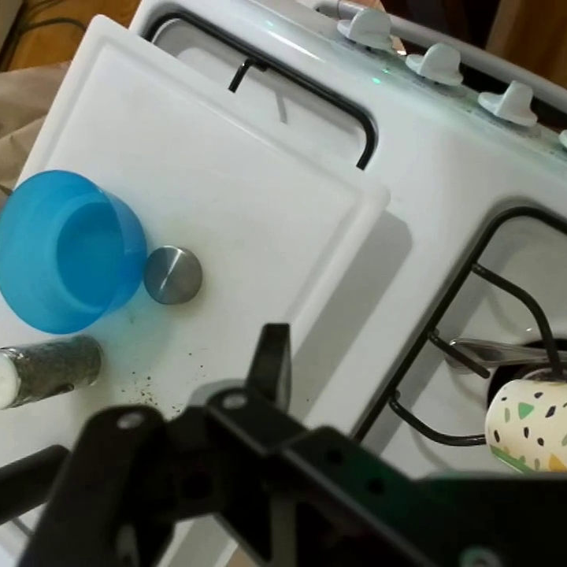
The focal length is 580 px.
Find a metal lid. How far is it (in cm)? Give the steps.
Pixel: (173, 275)
Opposite edges: (173, 246), (173, 305)
Apparent size = 305 - 246 = 59 px
True size: about 4.4 cm
Distance from the camera = focal length * true size / apparent size = 580 * 4.4 / 59 = 43.3 cm
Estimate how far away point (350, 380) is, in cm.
45.5
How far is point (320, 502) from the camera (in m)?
0.085
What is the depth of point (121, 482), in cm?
9.1
